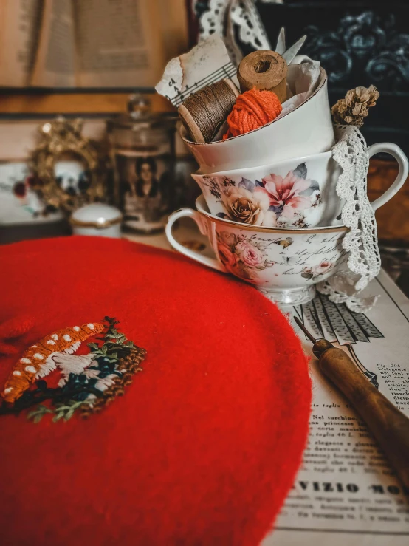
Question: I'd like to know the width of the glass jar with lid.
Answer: approximately 2.2 inches

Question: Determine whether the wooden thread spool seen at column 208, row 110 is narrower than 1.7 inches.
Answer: yes

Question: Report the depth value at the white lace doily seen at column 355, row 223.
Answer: approximately 13.1 inches

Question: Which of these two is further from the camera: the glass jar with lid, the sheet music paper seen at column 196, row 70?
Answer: the glass jar with lid

